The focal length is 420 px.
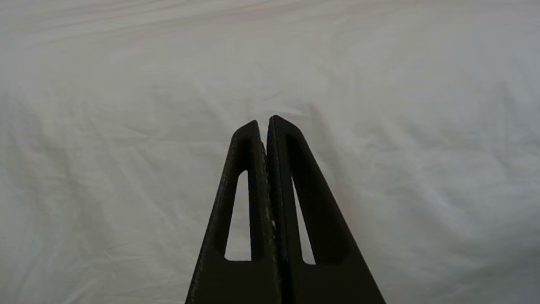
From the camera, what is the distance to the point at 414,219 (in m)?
0.442

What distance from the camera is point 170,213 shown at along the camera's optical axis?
0.464 meters

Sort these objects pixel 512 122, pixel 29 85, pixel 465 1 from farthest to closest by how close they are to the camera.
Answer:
pixel 465 1, pixel 29 85, pixel 512 122

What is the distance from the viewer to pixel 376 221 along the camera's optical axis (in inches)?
17.61

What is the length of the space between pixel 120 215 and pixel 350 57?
317 millimetres

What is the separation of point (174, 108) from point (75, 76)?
0.138m

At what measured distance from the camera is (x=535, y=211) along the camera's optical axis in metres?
0.431

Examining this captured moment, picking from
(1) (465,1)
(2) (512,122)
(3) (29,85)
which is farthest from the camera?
(1) (465,1)

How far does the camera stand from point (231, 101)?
0.462 metres

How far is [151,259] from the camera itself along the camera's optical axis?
468 mm

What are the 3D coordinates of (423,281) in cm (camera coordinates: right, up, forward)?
(15.8, -13.4, 45.1)

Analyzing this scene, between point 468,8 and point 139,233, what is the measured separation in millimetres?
494

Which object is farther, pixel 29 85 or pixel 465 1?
pixel 465 1

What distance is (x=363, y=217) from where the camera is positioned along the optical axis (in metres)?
0.448

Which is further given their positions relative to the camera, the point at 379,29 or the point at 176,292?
the point at 379,29

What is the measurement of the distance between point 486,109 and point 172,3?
47.7cm

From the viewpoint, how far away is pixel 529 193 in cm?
43.1

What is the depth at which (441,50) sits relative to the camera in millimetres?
479

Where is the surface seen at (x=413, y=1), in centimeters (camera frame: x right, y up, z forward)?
(19.6, 20.7, 59.8)

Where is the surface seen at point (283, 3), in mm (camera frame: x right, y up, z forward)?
(20, 223, 636)

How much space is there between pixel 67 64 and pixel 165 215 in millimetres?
232

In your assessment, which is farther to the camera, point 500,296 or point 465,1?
point 465,1

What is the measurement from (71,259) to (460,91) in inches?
18.71
